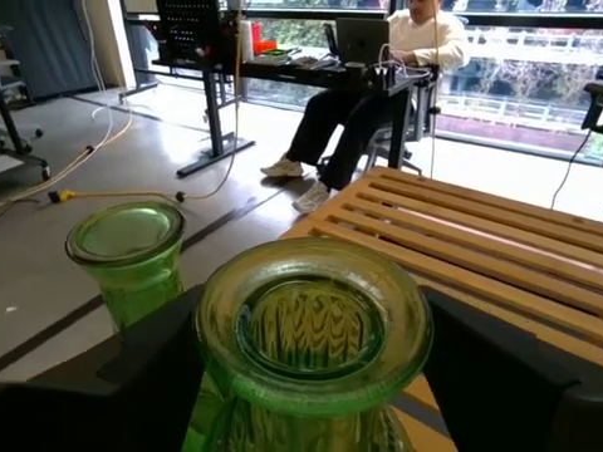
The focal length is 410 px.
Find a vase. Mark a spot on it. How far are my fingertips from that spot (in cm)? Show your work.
Where the fingertips would meet: at (308, 301), depth ≈ 11.0 cm
Vase: at (313, 320), depth ≈ 8.9 cm
Ahead = object depth − fingertip depth = 8.9 − 11.0 = -2.1 cm
Right of the fingertips ≈ -0.1 cm
Down from the fingertips ≈ 0.1 cm
Distance = √(ahead² + right² + down²) = √((-2.1)² + (-0.1)² + 0.1²) = 2.1 cm
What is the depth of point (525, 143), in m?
2.949
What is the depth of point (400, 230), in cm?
34.5
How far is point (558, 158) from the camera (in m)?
2.816
